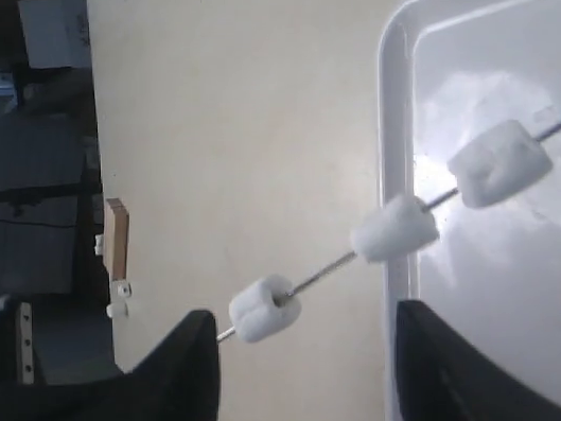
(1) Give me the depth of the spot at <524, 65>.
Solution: 21.5 cm
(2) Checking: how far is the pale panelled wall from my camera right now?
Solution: pale panelled wall not visible
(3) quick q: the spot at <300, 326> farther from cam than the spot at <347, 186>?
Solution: yep
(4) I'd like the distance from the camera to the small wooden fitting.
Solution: 76.6 cm
